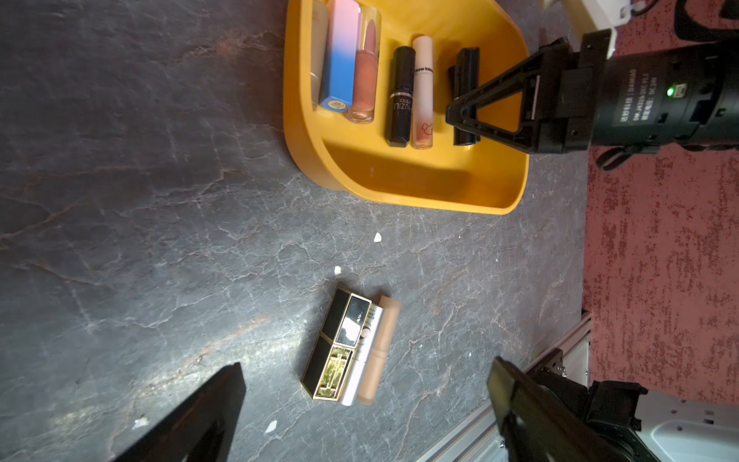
Q1. What is the depth value of the spot at [177, 35]?
A1. Approx. 14.9 cm.

Q2. Find which of the spot at [370, 110] and the spot at [378, 178] lies farther from the camera.
A2. The spot at [378, 178].

Q3. I'd like the distance from the camera to the spot at [651, 205].
A3. Approx. 55.4 cm.

Q4. Which is the closer of the two, the spot at [79, 317] or the spot at [355, 219]?
A4. The spot at [79, 317].

